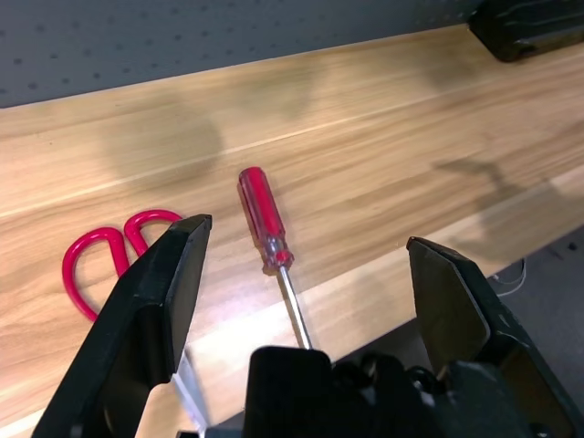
- Which is more close to camera, pixel x=168, y=238 or pixel x=343, y=347?
= pixel x=168, y=238
- Which is more close to camera, pixel x=158, y=158 or pixel x=521, y=133?
= pixel x=158, y=158
- Which is more close to camera, pixel x=486, y=163 or pixel x=213, y=198?
= pixel x=213, y=198
- Where along the depth axis is pixel x=154, y=89, counting from the camera in metres? Roughly is fine. Leave out the unit.
= 0.34
- Give an estimate of the distance between pixel x=486, y=163 and pixel x=521, y=133. Measure in metres. Roughly is fine. Leave out the unit.
= 0.07
- How long would a straight line from pixel x=213, y=198 to pixel x=343, y=347 be in metres? Roughly is fine. Leave out the unit.
= 0.15
- If I drew a straight line from pixel x=154, y=89 to pixel x=158, y=158, how long would it be in metres? Roughly is fine. Leave out the unit.
= 0.08
